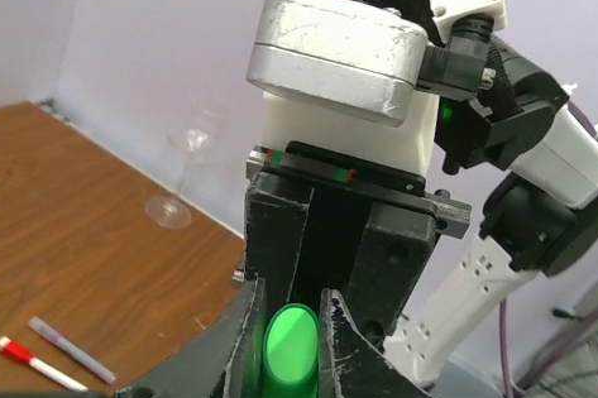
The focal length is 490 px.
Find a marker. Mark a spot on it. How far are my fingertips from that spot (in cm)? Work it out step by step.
Where the fingertips would meet: pixel (293, 295), depth ≈ 14.8 cm
Marker: pixel (36, 322), depth ≈ 54.5 cm
Forward = object depth − fingertip depth = 54.5 − 14.8 = 39.7 cm
Right of the fingertips ≈ -30.9 cm
Down from the fingertips ≈ 9.7 cm
Distance = √(forward² + right² + down²) = √(39.7² + (-30.9)² + 9.7²) = 51.2 cm
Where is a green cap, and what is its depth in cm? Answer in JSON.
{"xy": [291, 336], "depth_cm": 12.2}
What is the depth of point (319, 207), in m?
0.161
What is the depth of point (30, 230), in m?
0.639
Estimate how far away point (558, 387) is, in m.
0.937
